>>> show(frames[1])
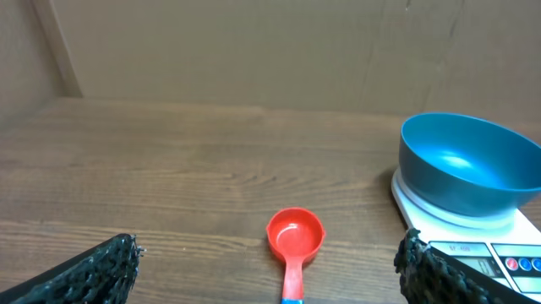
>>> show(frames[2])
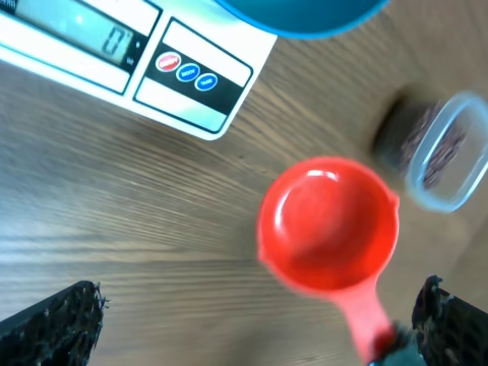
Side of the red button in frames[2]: left.
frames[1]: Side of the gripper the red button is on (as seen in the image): right
